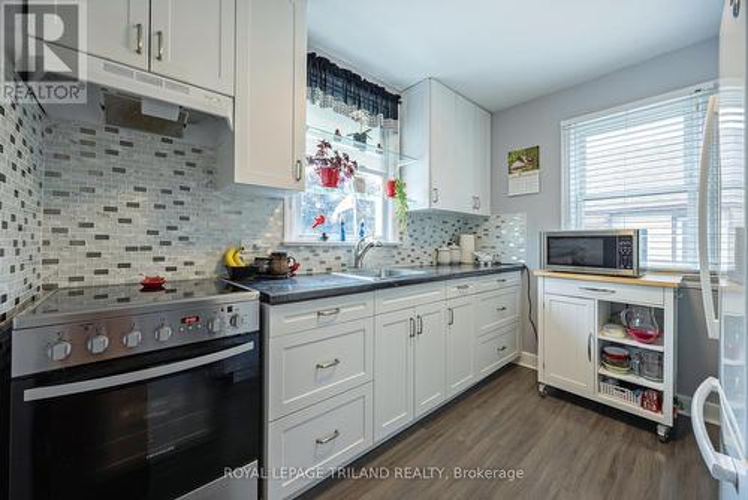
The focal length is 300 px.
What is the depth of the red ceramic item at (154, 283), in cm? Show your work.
Opposite edges: (140, 284), (166, 282)
Actual size ≈ 10.9 cm
Size in the image = √((166 - 140)² + (284 - 282)²) = 26 px
Distance = focal length · actual size / size in the image = 300 · 10.9 / 26 = 125.8 cm
